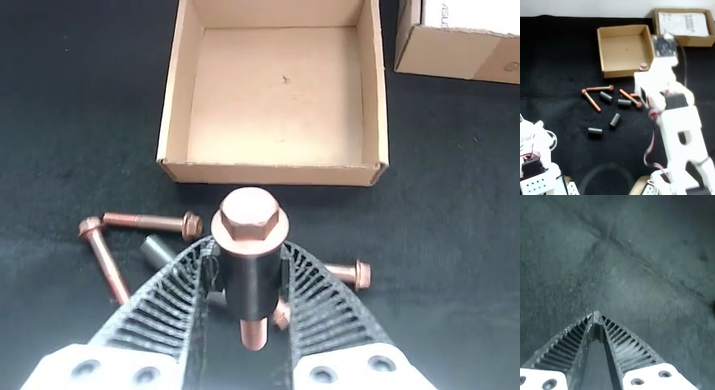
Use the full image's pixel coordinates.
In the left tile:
Q: Compute the depth of the copper bolt at (249,223) in camera coordinates.
A: 19.2 cm
B: 5.4 cm
C: 10.2 cm
A: C: 10.2 cm
Q: What's nearer the camera in this picture, point (416,15) or point (66,98)?
A: point (66,98)
B: point (416,15)
A: B: point (416,15)
Q: Range to point (182,170)?
A: 26.8 cm
B: 39.8 cm
A: A: 26.8 cm
Q: Estimate the real-world distance between the copper bolt at (249,223) and point (31,137).
A: 29.4 cm
B: 51.3 cm
C: 89.6 cm
A: A: 29.4 cm
